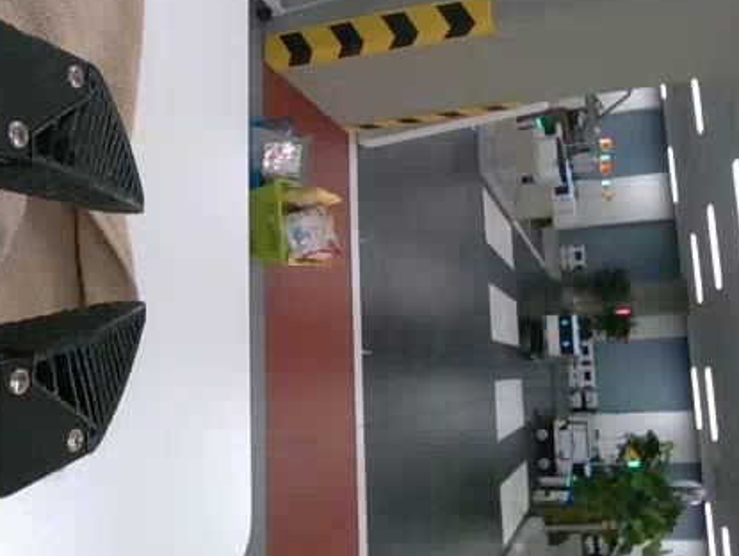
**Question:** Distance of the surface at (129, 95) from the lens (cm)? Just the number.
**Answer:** 39.9

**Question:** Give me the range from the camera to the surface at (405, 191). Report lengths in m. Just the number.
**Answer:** 4.131

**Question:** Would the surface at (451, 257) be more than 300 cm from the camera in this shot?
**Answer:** Yes

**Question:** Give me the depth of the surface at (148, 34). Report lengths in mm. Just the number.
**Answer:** 458

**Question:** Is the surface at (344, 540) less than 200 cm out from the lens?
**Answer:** No

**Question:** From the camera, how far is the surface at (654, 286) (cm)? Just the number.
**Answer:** 1034.8

